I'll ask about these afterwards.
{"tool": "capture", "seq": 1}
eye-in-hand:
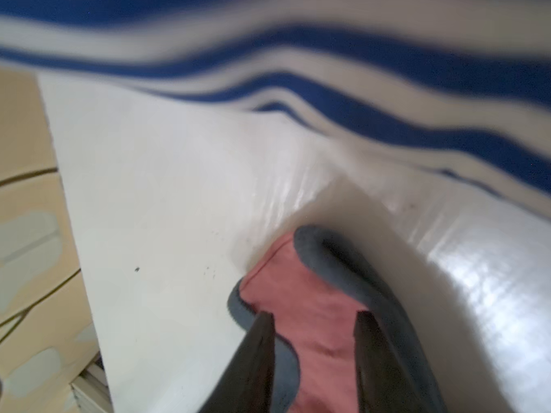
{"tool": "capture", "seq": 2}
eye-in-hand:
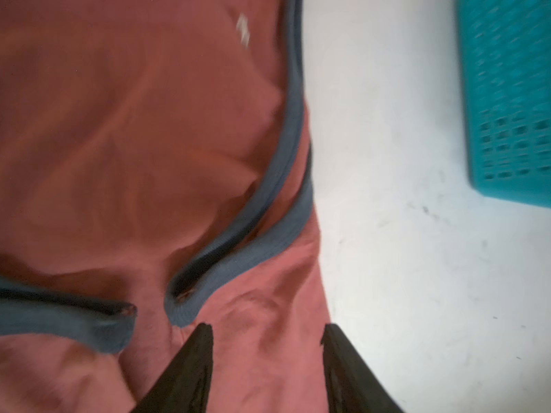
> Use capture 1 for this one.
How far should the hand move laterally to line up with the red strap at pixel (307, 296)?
Left by 0.3 centimeters
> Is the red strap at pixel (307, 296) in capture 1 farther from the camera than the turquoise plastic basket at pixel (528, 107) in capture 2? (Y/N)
N
